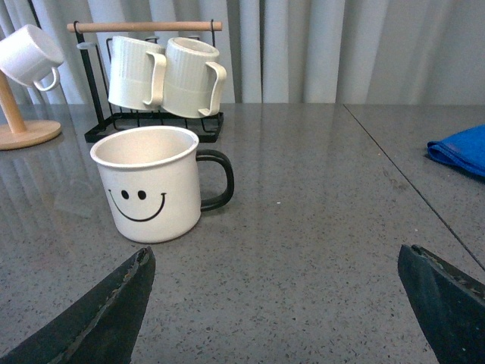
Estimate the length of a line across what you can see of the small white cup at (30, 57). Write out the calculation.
Physical span ≈ 9.3 cm
Opposite edges: (22, 84), (40, 29)
Span in pixels = √((40 − 22)² + (84 − 29)²) = 58 px
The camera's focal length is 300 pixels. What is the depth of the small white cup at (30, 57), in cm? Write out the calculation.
Distance = focal length × physical span / span in pixels = 300 × 9.3 / 58 = 48.1 cm
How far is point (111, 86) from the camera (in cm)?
45.7
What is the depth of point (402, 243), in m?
0.286
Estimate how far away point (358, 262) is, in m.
0.265
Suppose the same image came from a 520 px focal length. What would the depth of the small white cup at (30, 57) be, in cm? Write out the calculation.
Distance = focal length × physical span / span in pixels = 520 × 9.3 / 58 = 83.4 cm
